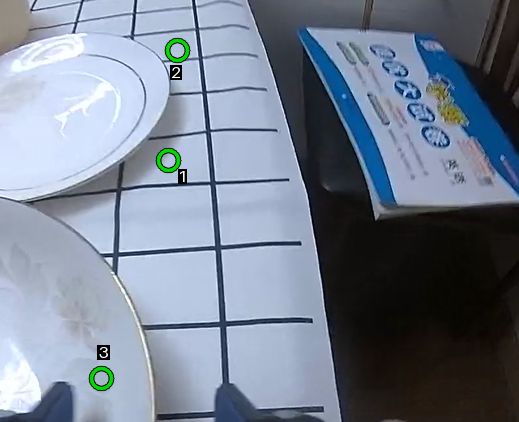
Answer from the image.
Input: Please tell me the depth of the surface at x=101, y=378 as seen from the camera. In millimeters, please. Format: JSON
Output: {"estimate_mm": 162}
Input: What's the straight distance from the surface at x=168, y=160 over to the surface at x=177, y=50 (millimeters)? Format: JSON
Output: {"estimate_mm": 107}
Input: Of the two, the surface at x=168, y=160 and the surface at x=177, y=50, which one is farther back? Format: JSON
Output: {"estimate": "surface at x=177, y=50"}
